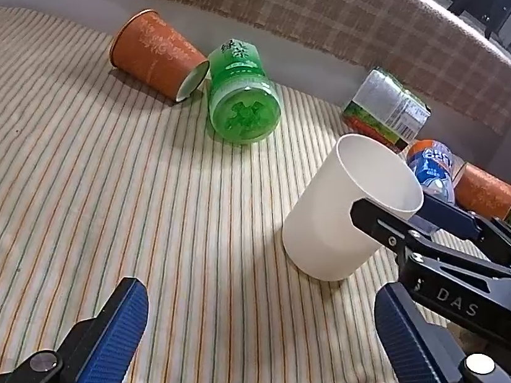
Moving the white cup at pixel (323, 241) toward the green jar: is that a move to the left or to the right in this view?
left
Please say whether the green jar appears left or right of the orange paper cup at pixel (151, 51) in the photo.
right
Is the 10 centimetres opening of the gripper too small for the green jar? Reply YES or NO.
NO
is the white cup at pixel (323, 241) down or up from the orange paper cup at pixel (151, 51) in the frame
down
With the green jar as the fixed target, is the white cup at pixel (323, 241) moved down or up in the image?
up
